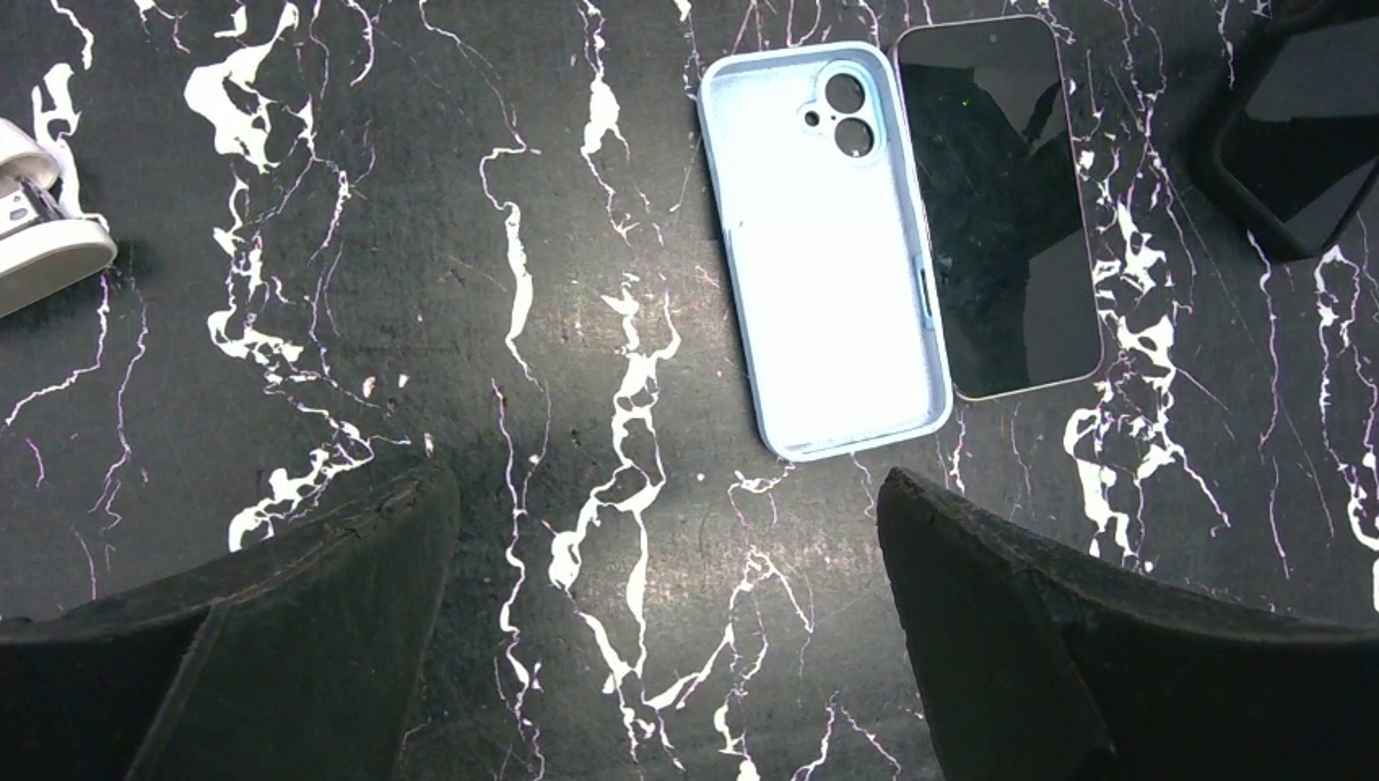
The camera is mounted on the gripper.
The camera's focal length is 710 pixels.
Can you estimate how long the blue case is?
0.154 meters
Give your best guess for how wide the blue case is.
0.078 meters
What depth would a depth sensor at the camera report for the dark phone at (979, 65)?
0.280 meters
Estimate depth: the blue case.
0.267 meters
